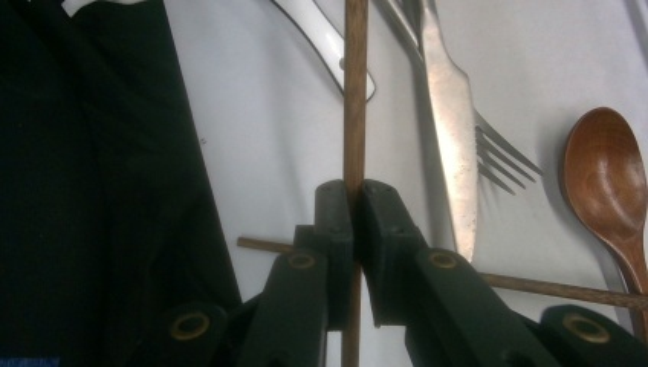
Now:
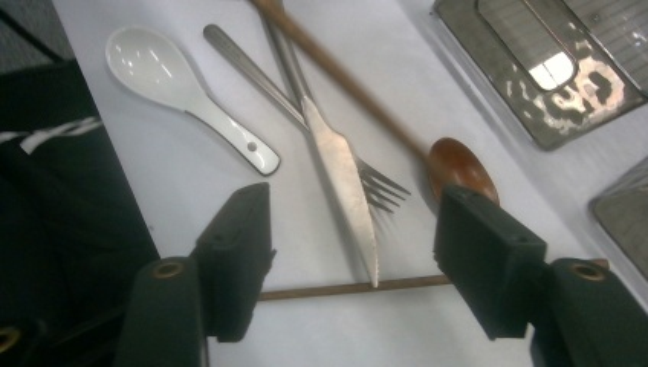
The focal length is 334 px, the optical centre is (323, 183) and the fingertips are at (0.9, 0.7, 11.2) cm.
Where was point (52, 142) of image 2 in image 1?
[98, 7]
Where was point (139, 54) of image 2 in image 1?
out of view
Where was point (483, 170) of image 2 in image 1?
[643, 171]
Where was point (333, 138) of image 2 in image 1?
[452, 75]
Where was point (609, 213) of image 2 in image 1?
out of view
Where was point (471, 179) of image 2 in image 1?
[625, 179]
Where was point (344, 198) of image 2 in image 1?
[449, 158]
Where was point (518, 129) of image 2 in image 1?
out of view
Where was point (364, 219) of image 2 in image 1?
[469, 192]
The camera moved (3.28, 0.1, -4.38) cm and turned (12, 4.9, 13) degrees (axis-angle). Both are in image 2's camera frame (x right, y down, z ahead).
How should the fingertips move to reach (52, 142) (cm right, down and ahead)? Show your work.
Same point in image 1: (98, 7)
Lens distortion: small
With the camera's turn undone = (98, 7) rotated by (-12, -4.9, -13) degrees = (45, 136)
Parallax in x = 45 - 52 = -7 px, too small to triangulate
Depth ≈ 25.7 cm
Right of the camera ≈ -21.1 cm
Down from the camera ≈ -3.2 cm
From the fingertips = (right, down, depth) - fingertips = (-21.1, -3.2, 25.7) - (0.9, 0.7, 11.2) = (-22.0, -3.9, 14.5) cm
Is that point where the fingertips would close? no
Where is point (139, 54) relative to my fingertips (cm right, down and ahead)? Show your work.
Same point in image 1: out of view, so can't triangulate
Depth ≈ 21.7 cm
Right of the camera ≈ -12.1 cm
Down from the camera ≈ -8.5 cm
From the fingertips = (right, down, depth) - fingertips = (-12.1, -8.5, 21.7) - (0.9, 0.7, 11.2) = (-13.0, -9.2, 10.5) cm
Is that point where the fingertips would close? no
